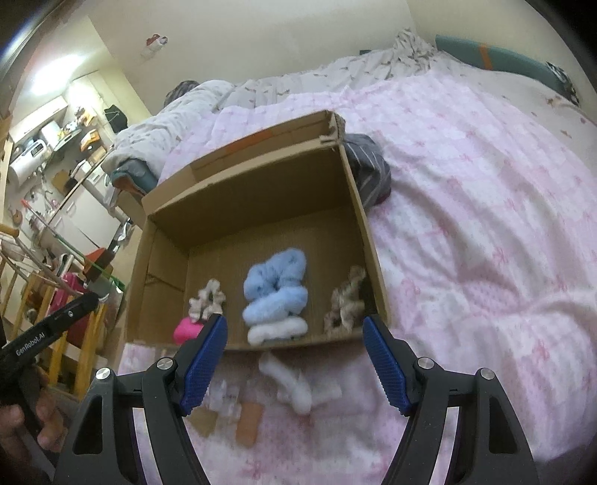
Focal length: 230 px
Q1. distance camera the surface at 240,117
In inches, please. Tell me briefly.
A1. The estimated depth of the surface at 240,117 from the camera is 28.4 inches.

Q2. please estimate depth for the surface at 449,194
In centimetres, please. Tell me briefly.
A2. In camera coordinates, the surface at 449,194 has a depth of 25.6 centimetres.

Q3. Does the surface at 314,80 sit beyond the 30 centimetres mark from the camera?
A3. yes

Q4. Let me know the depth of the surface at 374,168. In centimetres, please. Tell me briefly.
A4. The range from the camera to the surface at 374,168 is 27.0 centimetres.

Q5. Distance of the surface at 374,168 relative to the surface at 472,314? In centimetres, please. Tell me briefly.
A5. Going straight from the surface at 472,314 to the surface at 374,168 covers 20.9 centimetres.

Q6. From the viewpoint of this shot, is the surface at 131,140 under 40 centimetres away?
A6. no

